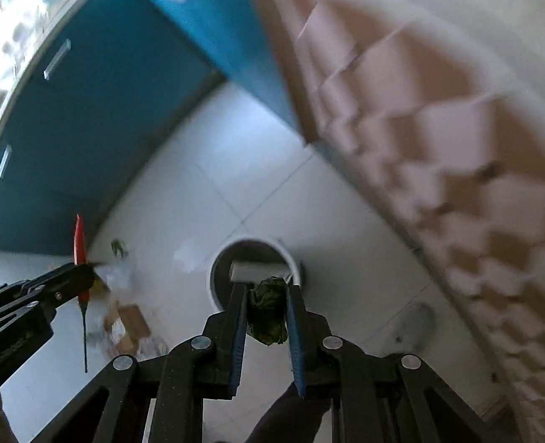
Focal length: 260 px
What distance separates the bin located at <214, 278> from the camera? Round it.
About 65 cm.
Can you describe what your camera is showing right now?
My dark gripper is pointing down over a pale tiled floor with a round dark container on it, next to blue cabinets and a blurry brown-and-white checked surface.
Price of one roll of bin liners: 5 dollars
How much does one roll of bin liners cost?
5 dollars
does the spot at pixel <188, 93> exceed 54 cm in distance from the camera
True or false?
True.
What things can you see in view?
Gripper, round dark container, tiled floor, blue cabinets, checked surface, bags and clutter
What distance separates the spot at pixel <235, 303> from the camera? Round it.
10 cm, roughly.
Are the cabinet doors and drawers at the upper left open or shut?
Shut
